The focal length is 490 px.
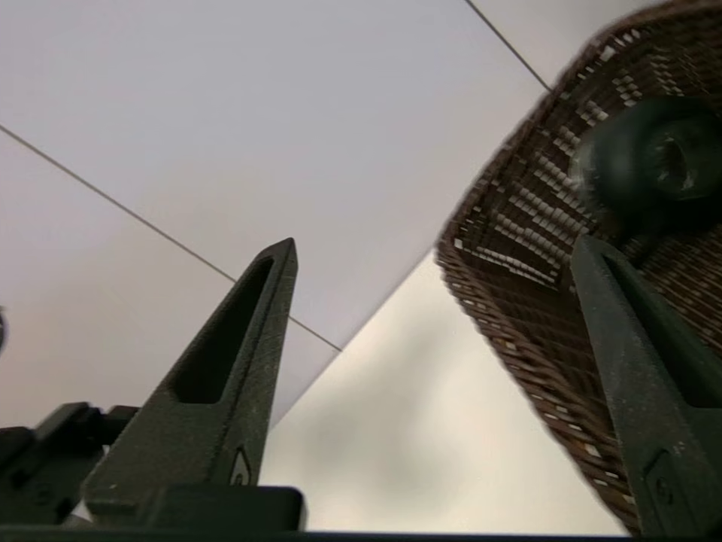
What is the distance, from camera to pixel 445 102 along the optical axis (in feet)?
1.785

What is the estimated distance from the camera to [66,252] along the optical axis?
1.835 ft

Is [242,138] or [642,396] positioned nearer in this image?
[642,396]

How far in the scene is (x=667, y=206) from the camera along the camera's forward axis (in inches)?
10.35

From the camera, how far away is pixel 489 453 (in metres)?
0.321

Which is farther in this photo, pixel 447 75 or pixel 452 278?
pixel 447 75

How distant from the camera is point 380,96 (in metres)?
0.534

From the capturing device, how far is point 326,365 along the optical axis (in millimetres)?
644

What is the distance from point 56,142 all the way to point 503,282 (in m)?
0.477

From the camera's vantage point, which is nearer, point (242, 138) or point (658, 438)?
point (658, 438)

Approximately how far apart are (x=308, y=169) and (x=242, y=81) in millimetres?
112

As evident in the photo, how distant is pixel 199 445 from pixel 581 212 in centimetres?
32.0

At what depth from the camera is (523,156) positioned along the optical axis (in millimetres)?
325

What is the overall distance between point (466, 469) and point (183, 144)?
42.8 centimetres

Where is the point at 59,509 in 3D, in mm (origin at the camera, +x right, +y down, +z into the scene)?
(-166, 131, 276)

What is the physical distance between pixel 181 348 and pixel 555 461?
47.7cm

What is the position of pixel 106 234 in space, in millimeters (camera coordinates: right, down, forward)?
(-282, -40, 557)

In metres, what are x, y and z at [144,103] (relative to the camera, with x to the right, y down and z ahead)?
(-0.221, -0.172, 0.512)

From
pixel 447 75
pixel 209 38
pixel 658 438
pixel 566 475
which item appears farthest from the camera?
pixel 447 75

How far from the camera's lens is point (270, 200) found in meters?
0.563

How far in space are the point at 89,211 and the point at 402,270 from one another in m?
0.360

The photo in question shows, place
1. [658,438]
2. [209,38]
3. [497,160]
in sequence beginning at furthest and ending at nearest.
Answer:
[209,38] > [497,160] > [658,438]

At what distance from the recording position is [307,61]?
0.513 metres
